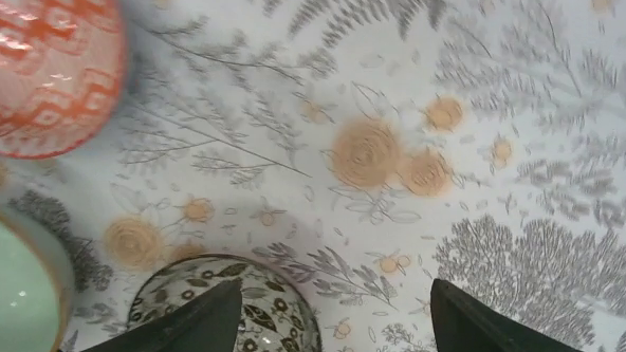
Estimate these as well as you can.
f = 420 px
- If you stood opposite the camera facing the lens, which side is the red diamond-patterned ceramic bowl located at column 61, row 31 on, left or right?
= right
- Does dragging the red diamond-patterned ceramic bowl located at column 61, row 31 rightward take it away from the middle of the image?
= no
